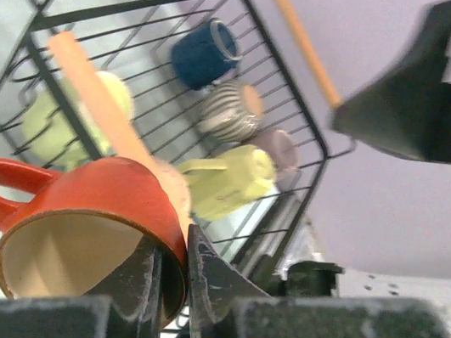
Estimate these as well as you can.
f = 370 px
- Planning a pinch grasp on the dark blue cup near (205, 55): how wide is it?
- 11.0 centimetres.
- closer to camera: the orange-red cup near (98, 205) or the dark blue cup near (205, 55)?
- The orange-red cup.
